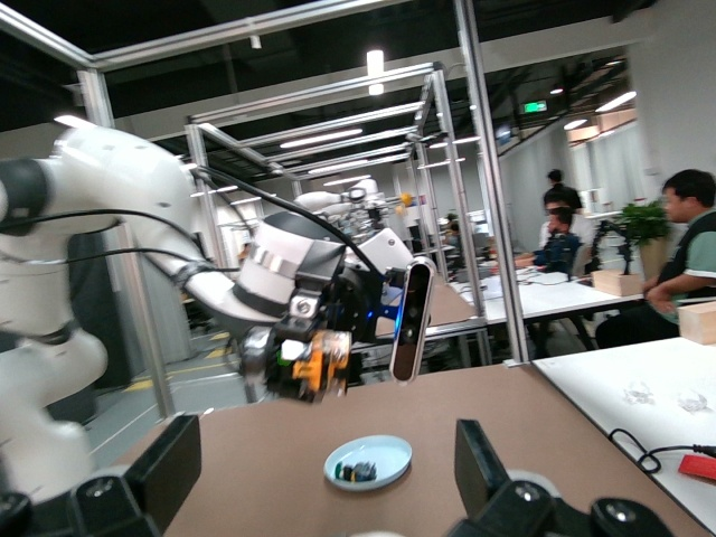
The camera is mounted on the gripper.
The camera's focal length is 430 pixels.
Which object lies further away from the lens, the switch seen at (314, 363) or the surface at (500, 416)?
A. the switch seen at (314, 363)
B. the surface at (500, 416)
B
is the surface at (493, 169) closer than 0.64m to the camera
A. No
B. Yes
A
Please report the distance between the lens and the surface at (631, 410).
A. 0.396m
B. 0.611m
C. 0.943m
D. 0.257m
C
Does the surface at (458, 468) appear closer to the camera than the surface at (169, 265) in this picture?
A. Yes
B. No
A
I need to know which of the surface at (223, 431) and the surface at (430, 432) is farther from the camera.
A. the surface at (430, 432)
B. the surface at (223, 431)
B
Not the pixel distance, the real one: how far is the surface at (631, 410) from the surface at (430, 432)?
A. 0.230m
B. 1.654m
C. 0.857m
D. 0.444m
D
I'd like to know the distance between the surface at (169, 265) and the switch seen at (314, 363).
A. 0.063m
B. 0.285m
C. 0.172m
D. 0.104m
B
